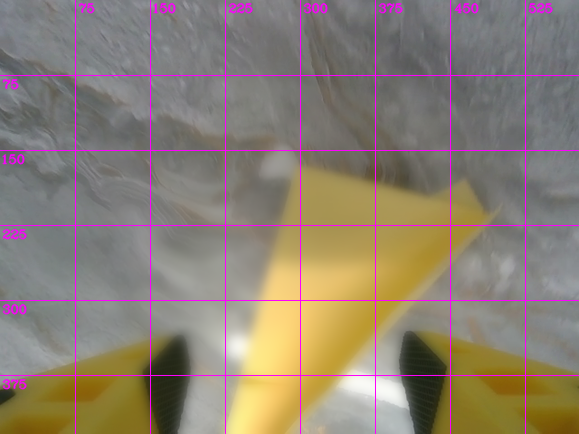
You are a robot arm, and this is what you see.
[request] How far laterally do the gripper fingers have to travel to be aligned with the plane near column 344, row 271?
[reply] Close to 0.023 m to the right.
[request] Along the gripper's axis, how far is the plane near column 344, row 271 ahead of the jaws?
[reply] Something like 0.061 m.
